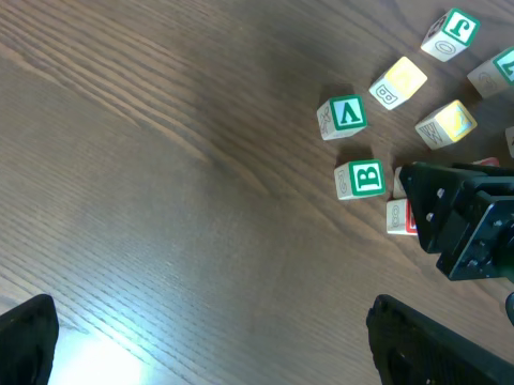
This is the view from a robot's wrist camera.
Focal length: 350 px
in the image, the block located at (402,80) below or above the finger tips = above
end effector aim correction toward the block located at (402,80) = 172 mm right; 26 mm up
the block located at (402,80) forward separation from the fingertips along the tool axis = 253 mm
